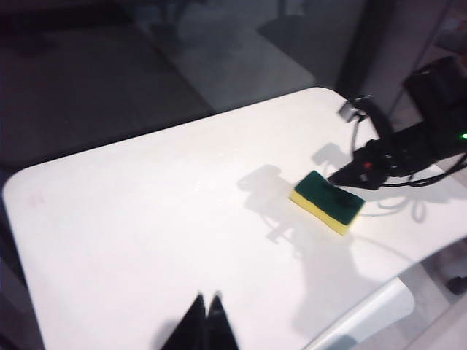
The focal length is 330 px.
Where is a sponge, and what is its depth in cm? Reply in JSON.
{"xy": [336, 207], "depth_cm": 53.5}
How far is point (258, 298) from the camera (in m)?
0.434
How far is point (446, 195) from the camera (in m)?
0.612
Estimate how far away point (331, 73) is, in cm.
87.4
